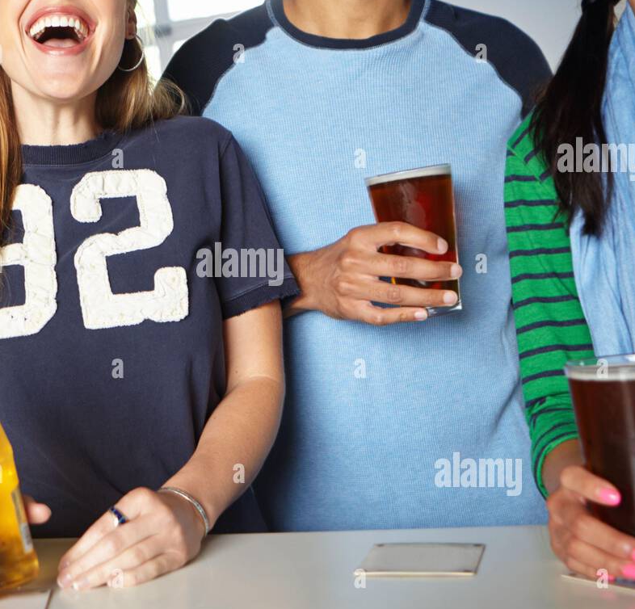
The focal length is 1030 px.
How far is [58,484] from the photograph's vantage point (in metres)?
1.43

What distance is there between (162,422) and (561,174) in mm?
638

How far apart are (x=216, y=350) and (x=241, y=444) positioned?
0.19 metres

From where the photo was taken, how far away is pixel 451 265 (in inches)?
52.4

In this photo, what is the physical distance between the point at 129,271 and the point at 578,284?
0.61m

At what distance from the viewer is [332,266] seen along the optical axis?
5.10 ft

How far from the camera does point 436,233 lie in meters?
1.33

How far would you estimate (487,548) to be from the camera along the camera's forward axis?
1046 millimetres

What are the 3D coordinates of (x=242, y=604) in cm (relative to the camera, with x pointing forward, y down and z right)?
(91, 27, -7)

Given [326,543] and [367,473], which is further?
[367,473]

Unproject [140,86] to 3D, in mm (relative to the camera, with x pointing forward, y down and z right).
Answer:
(1617, -347, -282)

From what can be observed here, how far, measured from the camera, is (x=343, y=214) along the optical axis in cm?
175

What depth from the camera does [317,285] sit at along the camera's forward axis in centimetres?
161

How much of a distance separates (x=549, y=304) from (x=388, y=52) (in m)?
0.67

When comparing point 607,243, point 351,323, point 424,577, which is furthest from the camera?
point 351,323

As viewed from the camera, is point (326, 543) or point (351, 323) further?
point (351, 323)

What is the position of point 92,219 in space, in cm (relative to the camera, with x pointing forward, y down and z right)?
(147, -12, -33)

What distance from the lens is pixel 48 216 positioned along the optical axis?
146 cm

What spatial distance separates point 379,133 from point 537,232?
0.48m

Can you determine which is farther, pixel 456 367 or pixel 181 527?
pixel 456 367

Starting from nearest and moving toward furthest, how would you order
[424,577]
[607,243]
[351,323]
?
[424,577] → [607,243] → [351,323]

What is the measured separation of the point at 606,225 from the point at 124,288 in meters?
0.66

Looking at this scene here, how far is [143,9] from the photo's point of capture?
1.68m
